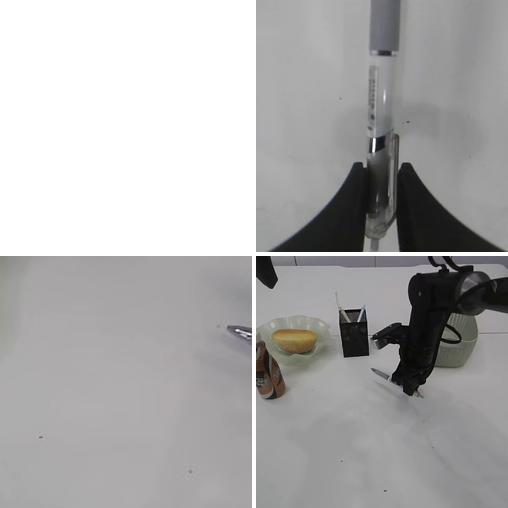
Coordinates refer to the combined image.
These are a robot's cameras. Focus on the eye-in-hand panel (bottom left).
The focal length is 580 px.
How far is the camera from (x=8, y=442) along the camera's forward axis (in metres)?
0.39

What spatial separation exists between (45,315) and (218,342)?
0.12 meters

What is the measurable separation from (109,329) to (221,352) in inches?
3.19

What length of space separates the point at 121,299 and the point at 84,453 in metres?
0.11

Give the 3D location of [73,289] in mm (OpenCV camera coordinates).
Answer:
(-37, -65, 417)

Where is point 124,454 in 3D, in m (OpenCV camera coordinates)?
(-0.001, 0.050, 0.406)

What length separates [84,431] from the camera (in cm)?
40.4

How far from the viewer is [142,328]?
0.42 m

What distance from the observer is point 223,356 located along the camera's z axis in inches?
16.83

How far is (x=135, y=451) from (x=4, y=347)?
11.7 centimetres

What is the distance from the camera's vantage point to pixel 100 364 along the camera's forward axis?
0.41m

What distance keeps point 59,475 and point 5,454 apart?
40 mm

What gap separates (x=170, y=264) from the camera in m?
0.43

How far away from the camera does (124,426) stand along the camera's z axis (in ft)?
1.34

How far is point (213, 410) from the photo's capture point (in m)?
0.42

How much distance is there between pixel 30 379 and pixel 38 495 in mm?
81

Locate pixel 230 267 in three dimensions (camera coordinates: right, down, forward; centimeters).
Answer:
(7.3, -8.1, 43.8)

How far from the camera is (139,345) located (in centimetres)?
41.9
